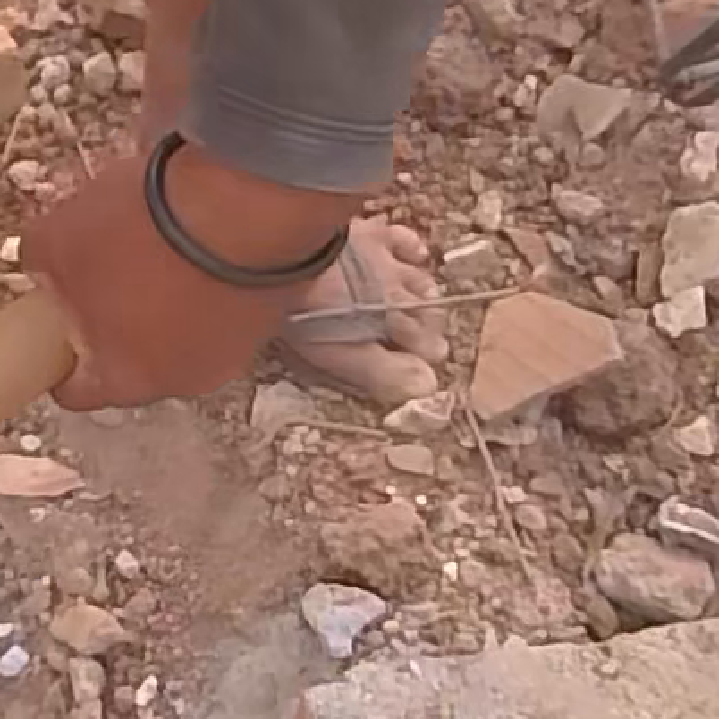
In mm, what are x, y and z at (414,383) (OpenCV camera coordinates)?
(31, 15, 667)

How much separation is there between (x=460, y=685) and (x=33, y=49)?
1.648 ft

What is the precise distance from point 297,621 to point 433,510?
10.2 centimetres

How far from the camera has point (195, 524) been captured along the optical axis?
2.241 feet

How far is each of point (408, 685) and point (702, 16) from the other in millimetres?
442

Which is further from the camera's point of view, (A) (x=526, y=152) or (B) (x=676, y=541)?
(A) (x=526, y=152)

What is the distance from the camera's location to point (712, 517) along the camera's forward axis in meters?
0.62

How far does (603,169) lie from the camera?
0.70m

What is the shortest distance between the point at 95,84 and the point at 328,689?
43.7 centimetres

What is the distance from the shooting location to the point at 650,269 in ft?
2.26

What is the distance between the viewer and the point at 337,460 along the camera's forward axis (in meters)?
0.66

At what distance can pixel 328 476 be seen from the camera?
0.66 m

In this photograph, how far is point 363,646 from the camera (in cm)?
58.9

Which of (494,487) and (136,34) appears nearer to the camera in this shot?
(494,487)

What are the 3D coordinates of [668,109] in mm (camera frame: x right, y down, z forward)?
(191, -157, 710)

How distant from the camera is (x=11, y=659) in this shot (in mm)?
668

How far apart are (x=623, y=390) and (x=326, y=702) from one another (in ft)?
0.82

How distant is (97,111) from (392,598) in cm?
38.4

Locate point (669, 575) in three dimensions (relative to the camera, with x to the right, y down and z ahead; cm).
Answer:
(16.5, 11.7, 61.5)

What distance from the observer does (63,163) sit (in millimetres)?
714
